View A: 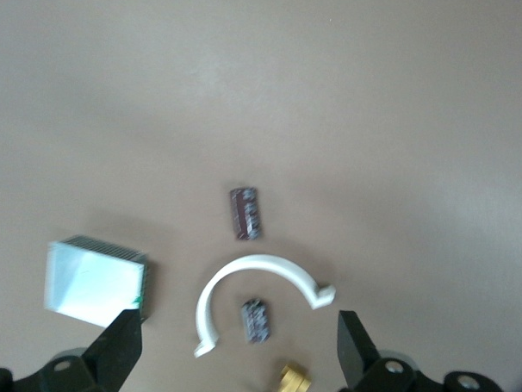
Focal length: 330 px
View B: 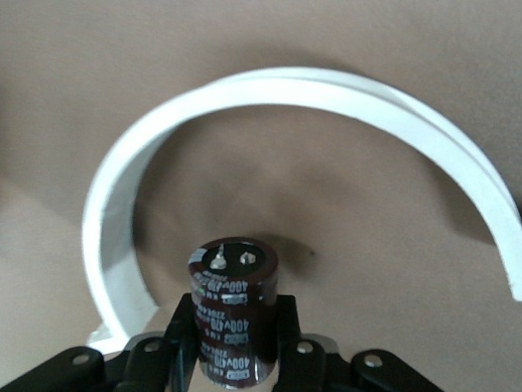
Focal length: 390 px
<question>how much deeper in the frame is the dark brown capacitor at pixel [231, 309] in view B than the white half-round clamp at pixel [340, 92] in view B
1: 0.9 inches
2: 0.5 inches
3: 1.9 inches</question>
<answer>1: 0.9 inches</answer>
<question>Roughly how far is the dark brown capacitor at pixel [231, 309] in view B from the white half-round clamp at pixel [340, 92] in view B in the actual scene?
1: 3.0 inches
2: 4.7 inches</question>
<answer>1: 3.0 inches</answer>
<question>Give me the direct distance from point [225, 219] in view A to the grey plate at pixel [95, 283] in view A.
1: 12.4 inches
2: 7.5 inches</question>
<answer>2: 7.5 inches</answer>
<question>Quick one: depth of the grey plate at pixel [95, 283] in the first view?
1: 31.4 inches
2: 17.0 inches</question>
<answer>2: 17.0 inches</answer>
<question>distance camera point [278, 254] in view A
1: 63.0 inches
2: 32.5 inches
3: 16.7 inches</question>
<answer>3: 16.7 inches</answer>
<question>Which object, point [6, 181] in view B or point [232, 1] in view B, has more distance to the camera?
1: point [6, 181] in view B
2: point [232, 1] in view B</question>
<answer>1: point [6, 181] in view B</answer>
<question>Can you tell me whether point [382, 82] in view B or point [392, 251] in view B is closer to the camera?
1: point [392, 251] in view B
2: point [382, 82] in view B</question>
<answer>2: point [382, 82] in view B</answer>
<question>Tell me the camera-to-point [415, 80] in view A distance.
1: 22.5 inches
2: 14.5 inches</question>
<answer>2: 14.5 inches</answer>
